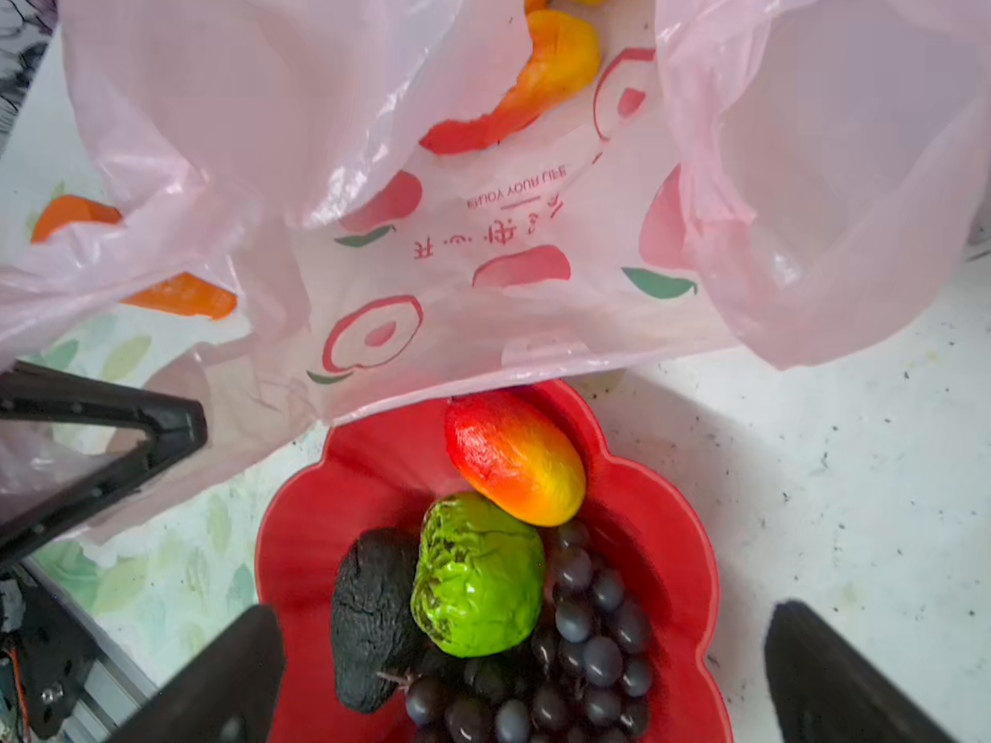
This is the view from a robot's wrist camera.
### To slide the red plate at (669, 550) away from the centre of the photo, which side of it should I push, right or left?
left

### Which side edge of the image is the red plate at (669, 550) close to, right or left?
right

### If this picture were rotated 90 degrees counterclockwise, which of the avocado at (374, 616) or the mango at (516, 457) would be further left?
the mango

